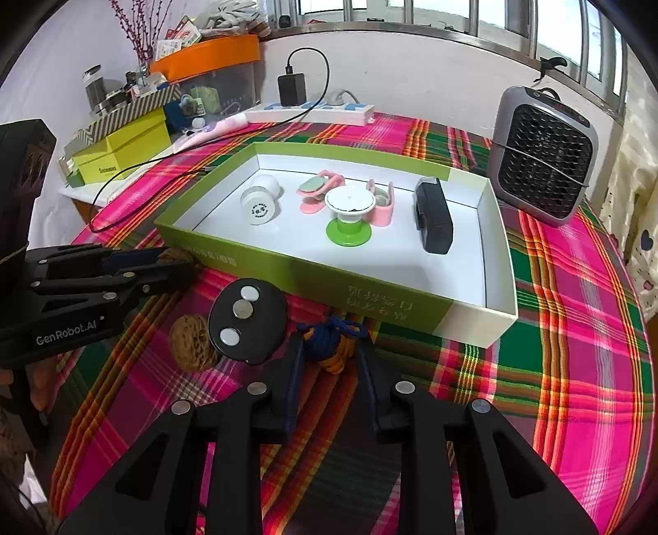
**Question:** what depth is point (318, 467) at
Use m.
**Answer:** about 0.091 meters

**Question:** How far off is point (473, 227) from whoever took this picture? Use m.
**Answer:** about 0.186 meters

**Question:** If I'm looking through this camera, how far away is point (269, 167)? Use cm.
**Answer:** about 25.4 centimeters

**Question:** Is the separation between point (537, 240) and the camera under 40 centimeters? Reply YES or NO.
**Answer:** YES

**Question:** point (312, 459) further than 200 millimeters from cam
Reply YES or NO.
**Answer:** NO

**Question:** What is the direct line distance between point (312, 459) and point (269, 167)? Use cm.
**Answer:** about 26.4 centimeters

